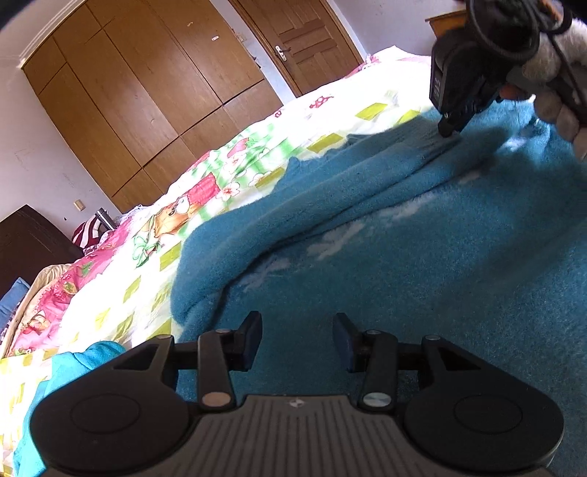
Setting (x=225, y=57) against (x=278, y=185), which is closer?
(x=278, y=185)

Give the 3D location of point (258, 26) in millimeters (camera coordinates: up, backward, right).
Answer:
(2221, -1950, -366)

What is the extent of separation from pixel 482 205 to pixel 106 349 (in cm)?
40.1

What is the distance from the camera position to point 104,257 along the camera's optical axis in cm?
81.7

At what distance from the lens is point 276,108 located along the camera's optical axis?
199.2cm

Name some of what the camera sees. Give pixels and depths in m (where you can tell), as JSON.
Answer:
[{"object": "fuzzy teal sweater", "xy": [421, 257], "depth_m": 0.170}, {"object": "dark headboard", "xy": [26, 250]}, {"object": "cuff", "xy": [433, 145], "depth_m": 0.223}]

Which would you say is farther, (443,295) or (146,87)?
(146,87)

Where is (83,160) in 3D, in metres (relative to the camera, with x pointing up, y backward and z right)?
(0.800, -1.684, -1.792)

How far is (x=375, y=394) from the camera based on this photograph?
6.3cm

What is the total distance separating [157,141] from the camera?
1831mm

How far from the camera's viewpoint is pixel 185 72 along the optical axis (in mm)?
1624

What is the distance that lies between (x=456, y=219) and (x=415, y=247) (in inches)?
1.62

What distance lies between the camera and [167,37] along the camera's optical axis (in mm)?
1424

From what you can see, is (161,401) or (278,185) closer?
(161,401)

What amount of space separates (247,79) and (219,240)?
2064 millimetres

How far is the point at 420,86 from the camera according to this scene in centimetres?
38.1

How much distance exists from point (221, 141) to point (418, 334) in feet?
7.156

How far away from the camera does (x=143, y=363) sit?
0.078 m
